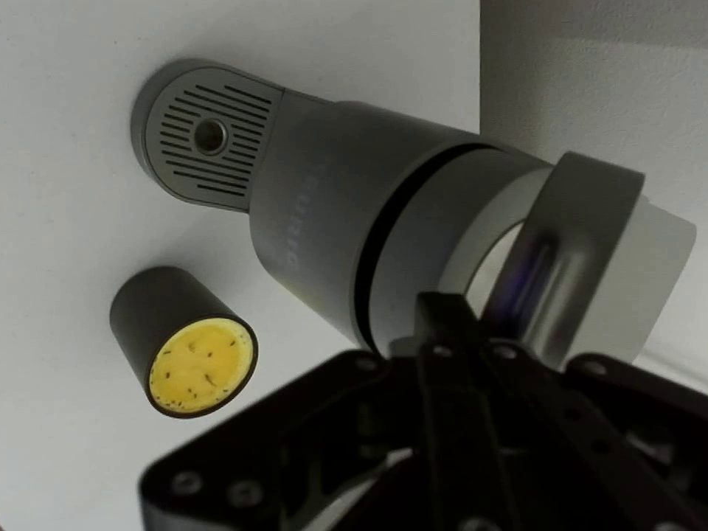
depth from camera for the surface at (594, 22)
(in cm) 70.0 centimetres
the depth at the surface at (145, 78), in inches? 15.9 inches
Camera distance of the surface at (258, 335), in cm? 56.7 centimetres
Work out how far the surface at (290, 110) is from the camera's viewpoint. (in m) 0.442 metres
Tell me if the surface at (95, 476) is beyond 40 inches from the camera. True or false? False
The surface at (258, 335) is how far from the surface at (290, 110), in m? 0.241 metres
